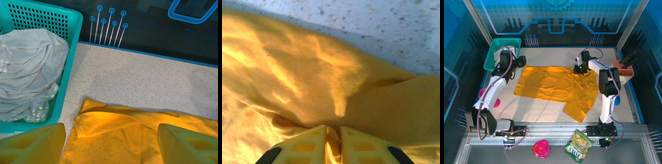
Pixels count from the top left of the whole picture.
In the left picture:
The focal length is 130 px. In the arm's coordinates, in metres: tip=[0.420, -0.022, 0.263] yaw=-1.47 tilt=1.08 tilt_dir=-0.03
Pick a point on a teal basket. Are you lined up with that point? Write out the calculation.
Teal basket: pixel (73, 41)
Going straight down, the gripper lands at: (86, 157)
Gap right in the image ≈ -0.064 m
Gap up in the image ≈ 0.241 m
Image right, in the arm's axes = (cos(yaw), sin(yaw)) = (cos(-1.47), sin(-1.47)) = (0.101, -0.995)
Image up, in the arm's axes = (-sin(yaw), cos(yaw)) = (0.995, 0.101)
Move = gap right × image right + gap up × image up = -0.064 × (0.101, -0.995) + 0.241 × (0.995, 0.101) = (0.233, 0.088) m
Goal = tip + move = (0.420, -0.022) + (0.233, 0.088) = (0.653, 0.066) m
Length of the move = √(0.233² + 0.088²) = 0.249 m
Lined up (within 0.02 m)? 0.249 ≥ 0.02, so no
